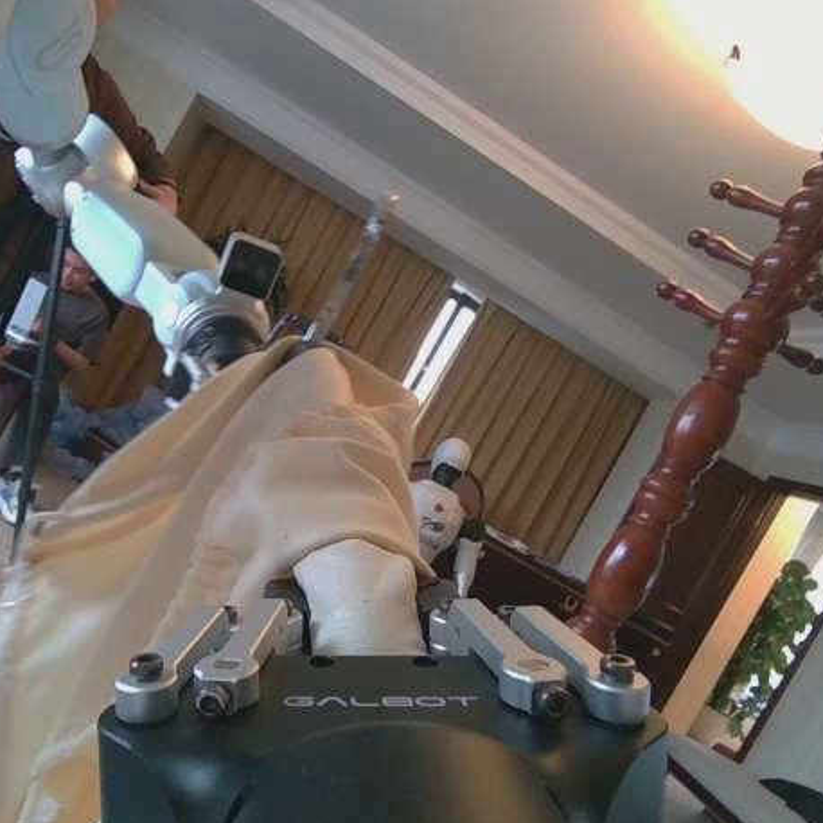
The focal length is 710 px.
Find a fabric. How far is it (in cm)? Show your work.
Position in the image: (543, 419)
Opposite edges: (441, 384), (604, 479)
Apparent size = √((604 - 441)² + (479 - 384)²) = 189 px
Real size ≈ 153.7 cm
Distance from the camera = focal length × real size / apparent size = 710 × 153.7 / 189 = 577.4 cm
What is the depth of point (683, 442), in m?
1.001
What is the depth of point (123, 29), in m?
4.213
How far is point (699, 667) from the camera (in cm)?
501.0
